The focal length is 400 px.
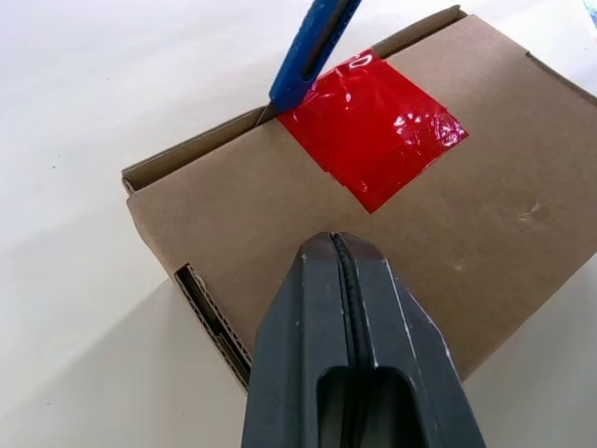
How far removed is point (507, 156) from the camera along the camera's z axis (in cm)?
12.4

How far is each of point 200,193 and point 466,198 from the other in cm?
7.7

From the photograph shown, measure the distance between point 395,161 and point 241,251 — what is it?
55 mm

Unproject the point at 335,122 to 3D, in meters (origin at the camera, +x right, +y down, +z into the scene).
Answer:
(0.012, -0.033, 0.128)

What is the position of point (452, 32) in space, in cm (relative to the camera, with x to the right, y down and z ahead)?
(6.1, -7.6, 15.3)

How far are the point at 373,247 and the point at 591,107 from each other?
0.110 m

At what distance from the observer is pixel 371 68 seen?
140 millimetres

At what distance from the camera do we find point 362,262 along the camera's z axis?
0.074 meters

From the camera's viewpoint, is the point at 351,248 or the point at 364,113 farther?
the point at 364,113

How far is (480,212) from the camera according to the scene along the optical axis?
0.114 m

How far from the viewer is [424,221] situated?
11.3 cm

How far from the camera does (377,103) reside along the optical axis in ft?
0.435

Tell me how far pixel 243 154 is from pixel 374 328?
0.074 meters

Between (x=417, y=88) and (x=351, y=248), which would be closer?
(x=351, y=248)

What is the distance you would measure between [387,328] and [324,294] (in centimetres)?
1.2

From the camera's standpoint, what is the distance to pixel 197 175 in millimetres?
114

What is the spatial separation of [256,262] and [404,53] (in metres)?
0.099

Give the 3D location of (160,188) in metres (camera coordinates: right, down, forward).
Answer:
(-0.038, -0.010, 0.111)

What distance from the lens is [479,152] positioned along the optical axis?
0.125 metres

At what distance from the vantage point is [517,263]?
0.352 feet

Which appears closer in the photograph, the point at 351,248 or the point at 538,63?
the point at 351,248
